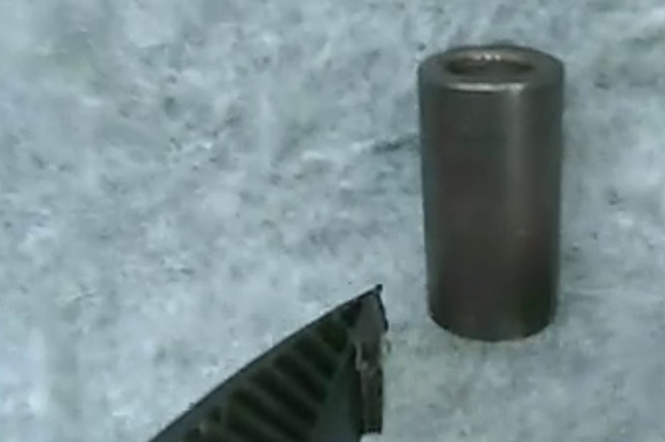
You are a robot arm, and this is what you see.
1. In the real world, how wide is the dark sleeve?
0.017m
2. How far is the dark sleeve from me, looking through this camera?
0.107m
3. Give me a length estimate for the dark sleeve.
0.038m
